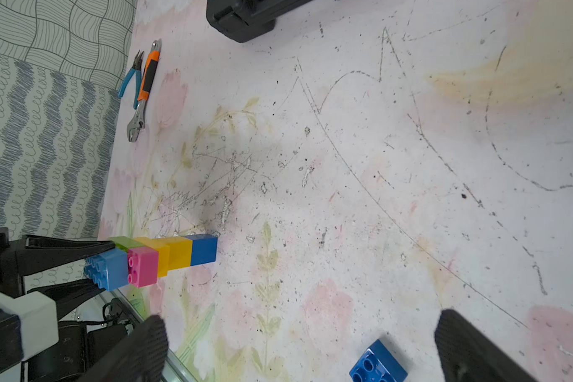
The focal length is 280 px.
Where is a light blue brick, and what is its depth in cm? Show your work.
Location: (112, 268)
Opposite edges: (89, 278), (127, 264)
Span in the image = sqrt((127 - 89)^2 + (278 - 264)^2) = 40 px
Physical span ≈ 4.4 cm
Distance from the camera = focal length * physical span / span in the image = 280 * 4.4 / 40 = 30.8 cm
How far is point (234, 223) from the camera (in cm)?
38.0
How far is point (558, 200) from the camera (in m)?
0.184
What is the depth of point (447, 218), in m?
0.223
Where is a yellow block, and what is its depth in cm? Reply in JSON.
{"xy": [168, 257], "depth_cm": 32.3}
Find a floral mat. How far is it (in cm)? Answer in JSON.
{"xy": [467, 139], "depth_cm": 22.1}
